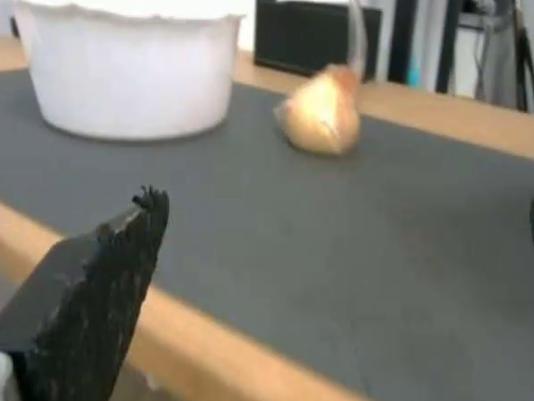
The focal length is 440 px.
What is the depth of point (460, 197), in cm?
39.7
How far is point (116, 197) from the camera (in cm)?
34.0
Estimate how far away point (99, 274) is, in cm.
8.9
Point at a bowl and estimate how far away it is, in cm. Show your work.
Pixel: (127, 64)
Opposite edges: (26, 57), (232, 71)
Size in the image = sqrt((232 - 26)^2 + (71 - 57)^2) = 206 px
Actual size: about 19.4 cm
Distance = focal length * actual size / size in the image = 440 * 19.4 / 206 = 41.4 cm
